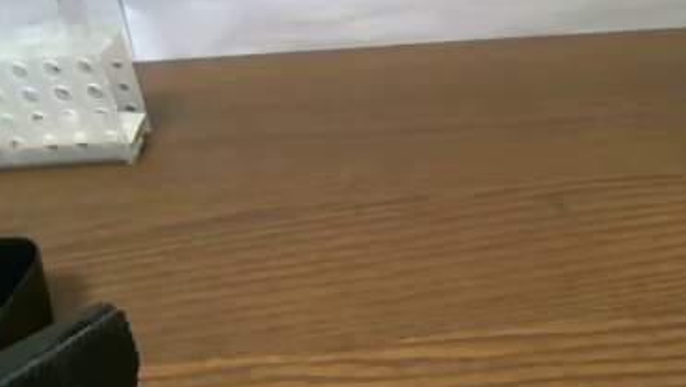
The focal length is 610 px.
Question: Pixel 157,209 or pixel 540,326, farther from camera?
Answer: Pixel 157,209.

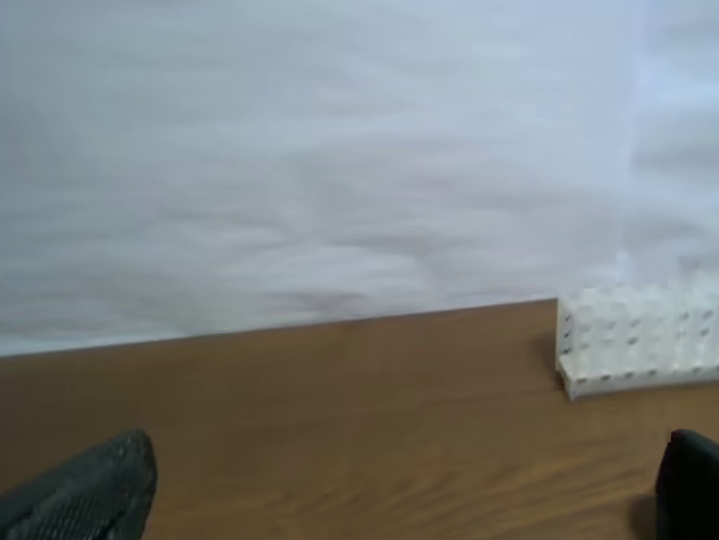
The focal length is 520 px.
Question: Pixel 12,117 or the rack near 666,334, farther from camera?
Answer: Pixel 12,117.

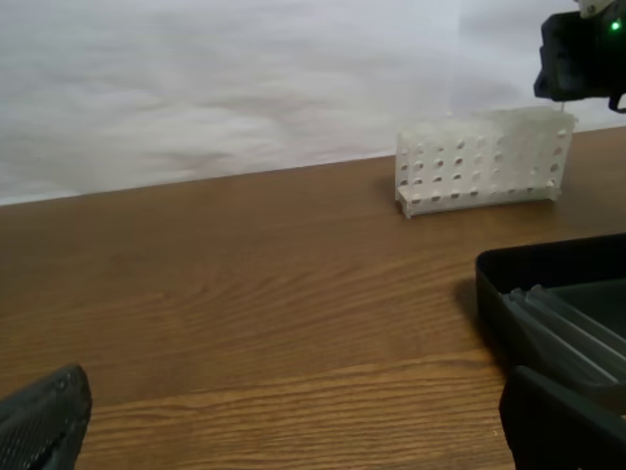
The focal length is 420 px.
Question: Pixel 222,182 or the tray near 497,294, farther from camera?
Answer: Pixel 222,182.

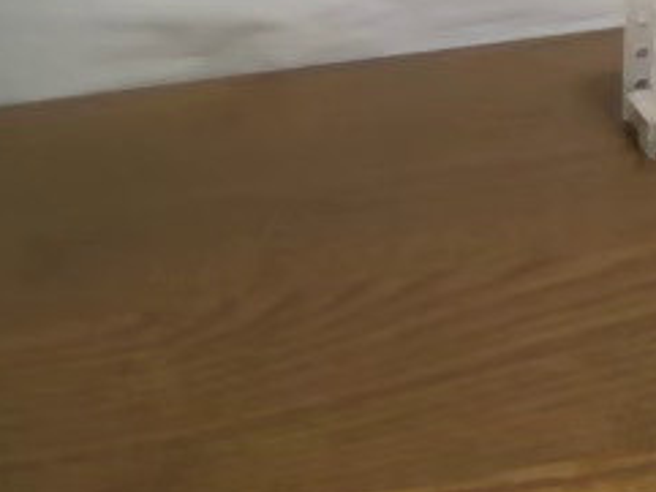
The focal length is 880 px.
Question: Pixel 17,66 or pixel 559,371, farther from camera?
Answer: Pixel 17,66.

